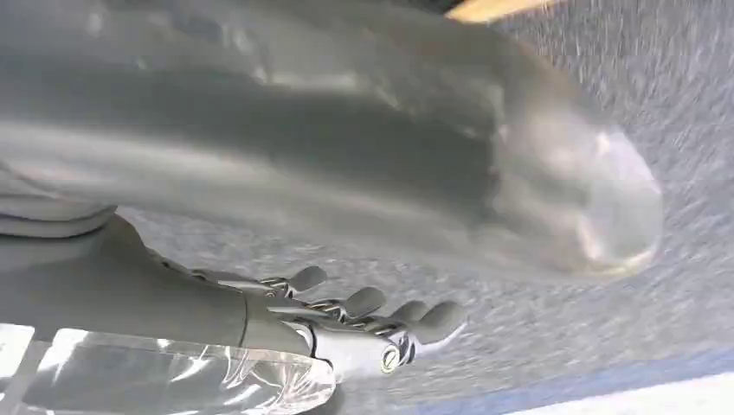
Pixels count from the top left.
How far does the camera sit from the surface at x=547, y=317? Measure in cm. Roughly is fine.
Around 76 cm.

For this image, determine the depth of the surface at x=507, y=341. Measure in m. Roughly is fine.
Around 0.78 m.

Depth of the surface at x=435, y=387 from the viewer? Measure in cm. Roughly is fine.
Around 81 cm.

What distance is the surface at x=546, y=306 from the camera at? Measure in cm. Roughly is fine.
Around 75 cm.

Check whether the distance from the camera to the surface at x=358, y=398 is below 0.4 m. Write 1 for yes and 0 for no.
0

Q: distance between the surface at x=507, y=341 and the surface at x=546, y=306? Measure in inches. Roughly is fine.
Around 4 in.

